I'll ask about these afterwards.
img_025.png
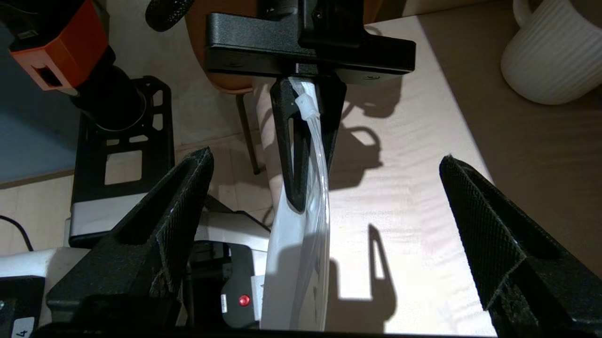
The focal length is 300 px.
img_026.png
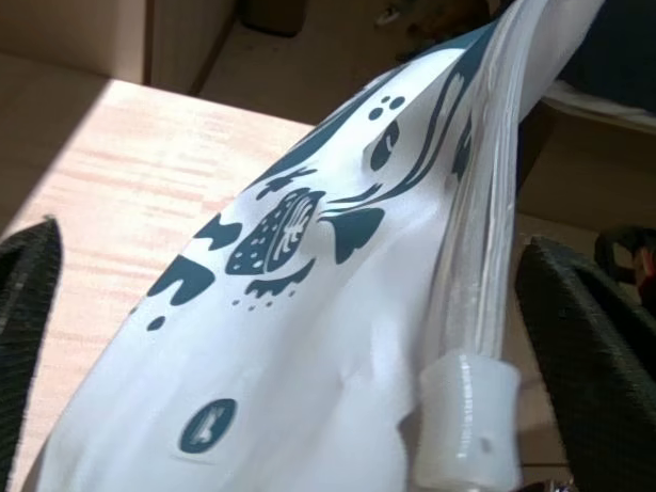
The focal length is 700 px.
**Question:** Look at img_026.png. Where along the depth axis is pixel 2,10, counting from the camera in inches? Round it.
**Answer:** 15 inches

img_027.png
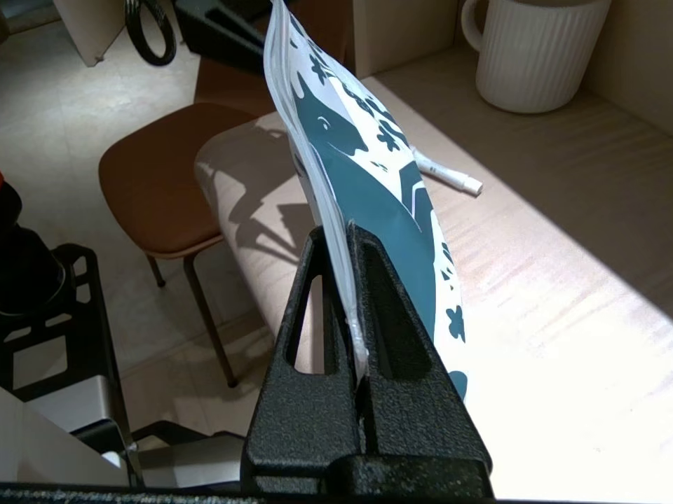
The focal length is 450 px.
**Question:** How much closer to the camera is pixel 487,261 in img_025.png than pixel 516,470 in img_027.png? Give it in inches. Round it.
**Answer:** 6 inches

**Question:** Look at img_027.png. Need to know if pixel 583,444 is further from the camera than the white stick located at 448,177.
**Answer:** nope

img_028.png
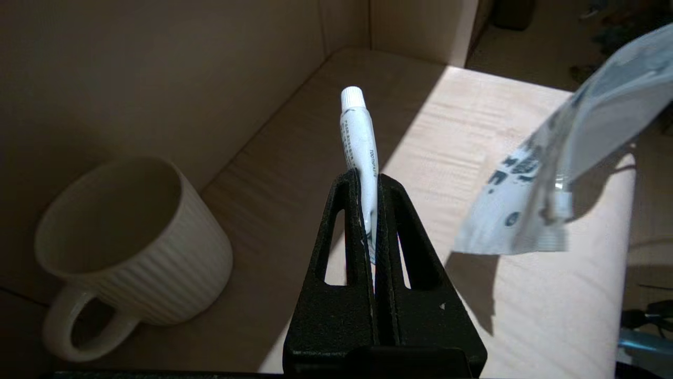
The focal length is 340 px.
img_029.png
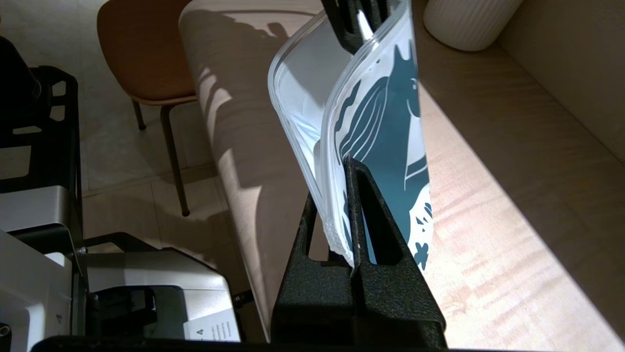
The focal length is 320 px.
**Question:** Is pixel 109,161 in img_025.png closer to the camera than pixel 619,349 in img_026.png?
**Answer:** nope

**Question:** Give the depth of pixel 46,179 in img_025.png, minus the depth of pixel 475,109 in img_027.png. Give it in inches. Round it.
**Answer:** 28 inches

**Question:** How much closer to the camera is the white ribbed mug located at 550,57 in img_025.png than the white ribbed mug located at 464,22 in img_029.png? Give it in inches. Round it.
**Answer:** 3 inches

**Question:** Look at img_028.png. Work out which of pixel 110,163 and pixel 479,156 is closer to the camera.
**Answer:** pixel 110,163

